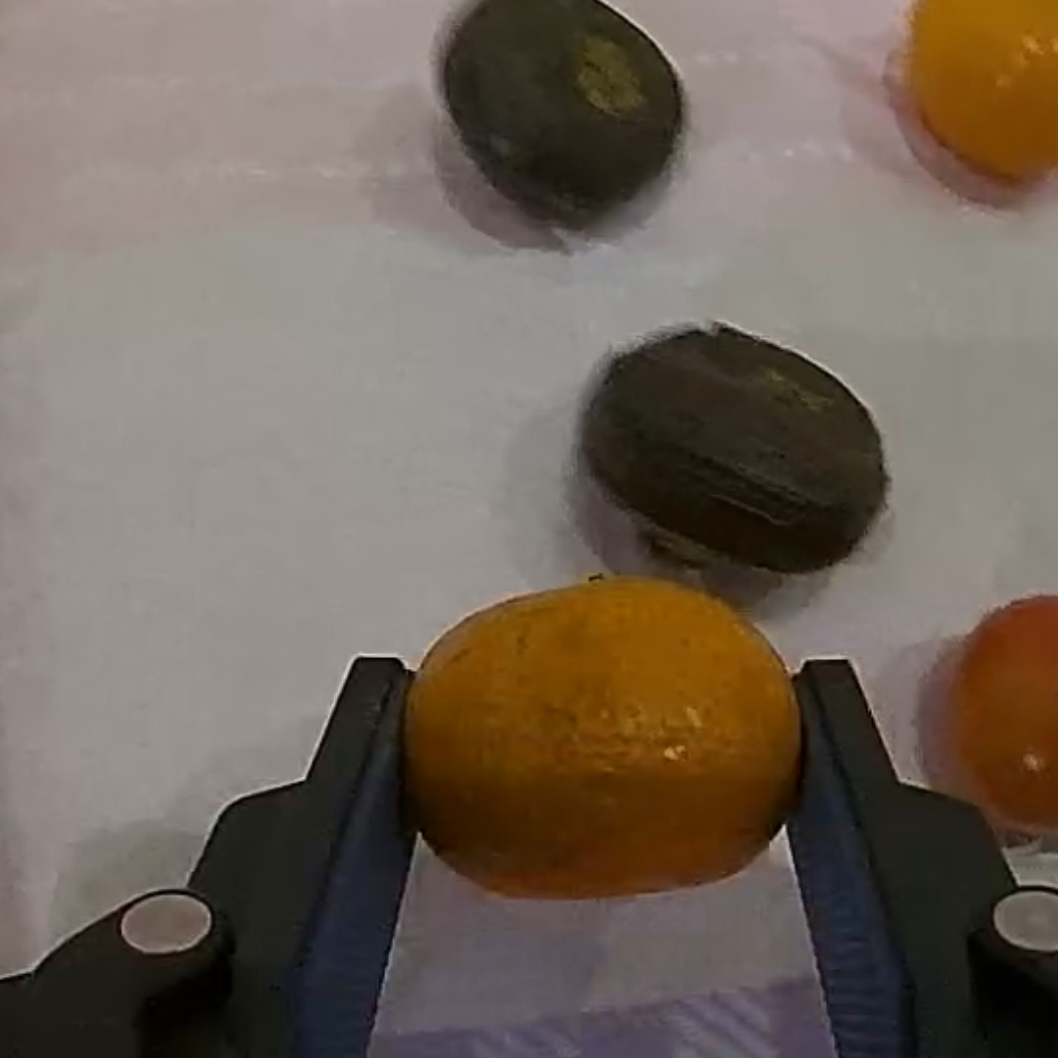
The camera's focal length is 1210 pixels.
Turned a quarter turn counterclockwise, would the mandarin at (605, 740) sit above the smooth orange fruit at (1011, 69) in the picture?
no
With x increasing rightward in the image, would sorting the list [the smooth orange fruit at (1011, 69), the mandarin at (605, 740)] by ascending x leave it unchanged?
no
